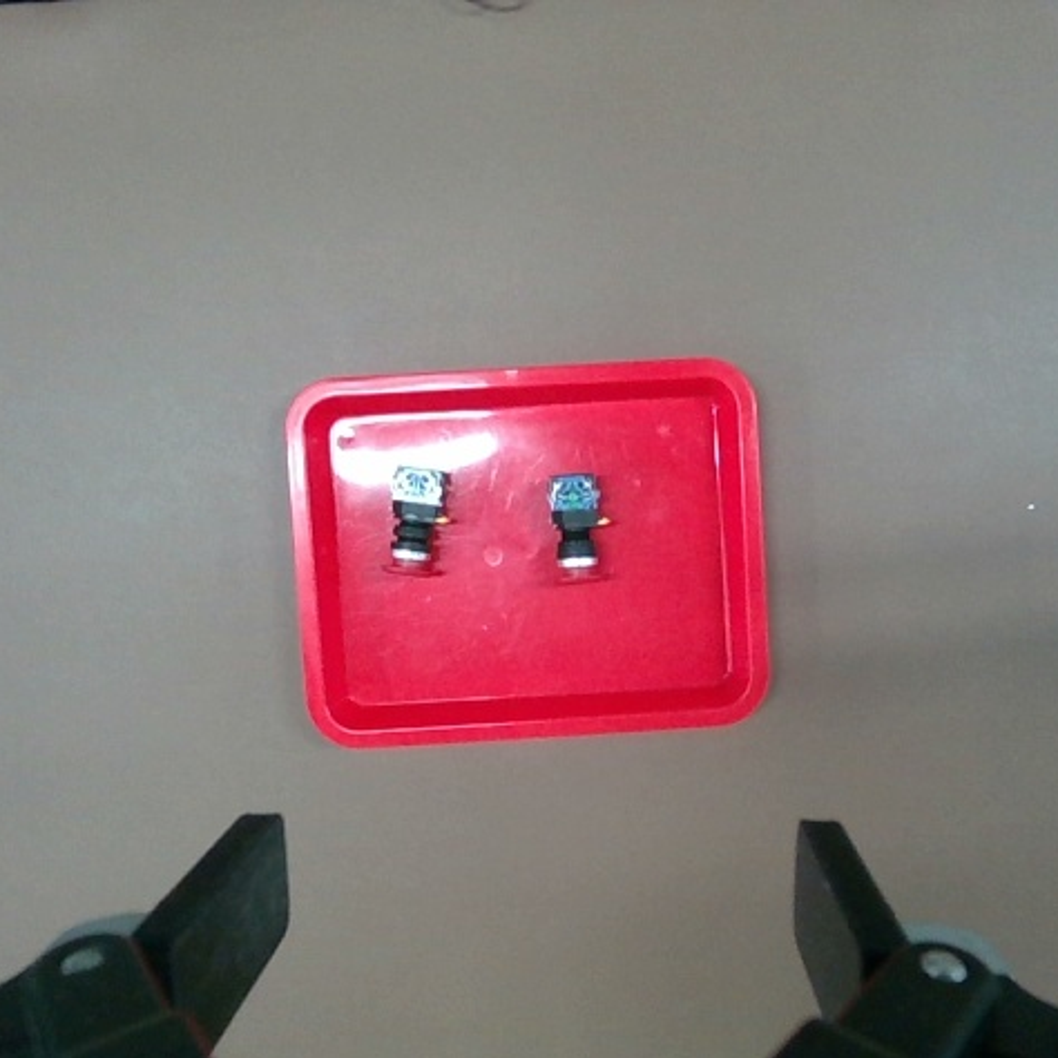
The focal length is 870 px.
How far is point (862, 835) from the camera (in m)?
0.67
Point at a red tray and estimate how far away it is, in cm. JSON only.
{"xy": [487, 648], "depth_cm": 64.8}
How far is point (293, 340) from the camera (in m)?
0.63
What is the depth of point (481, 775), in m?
0.65
